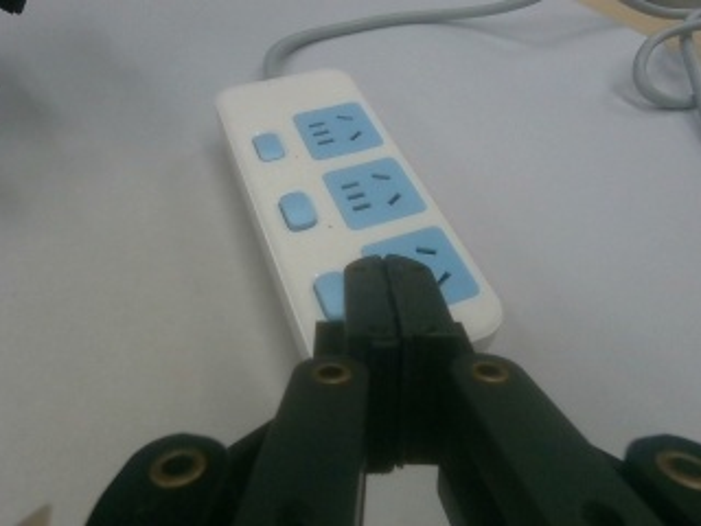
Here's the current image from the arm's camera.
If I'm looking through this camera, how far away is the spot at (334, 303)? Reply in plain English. Somewhere near 16.5 cm.
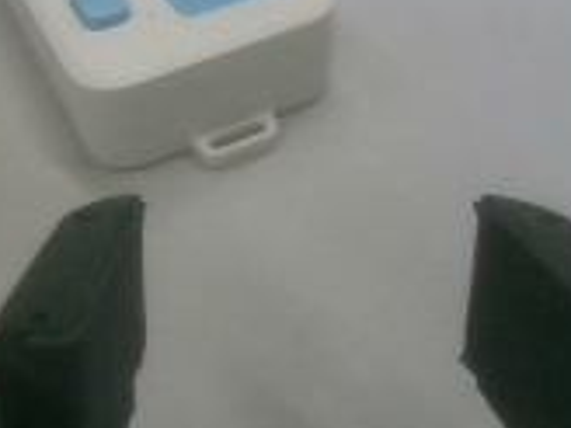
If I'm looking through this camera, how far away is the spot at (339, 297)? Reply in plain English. Somewhere near 16.9 cm.
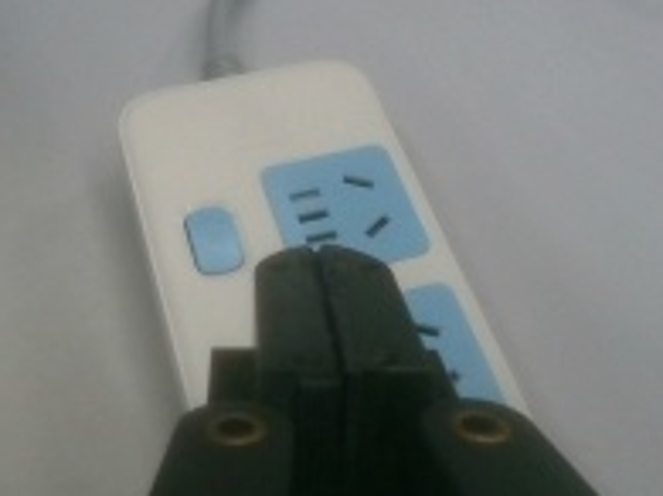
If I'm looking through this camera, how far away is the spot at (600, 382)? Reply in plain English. Somewhere near 20.5 cm.
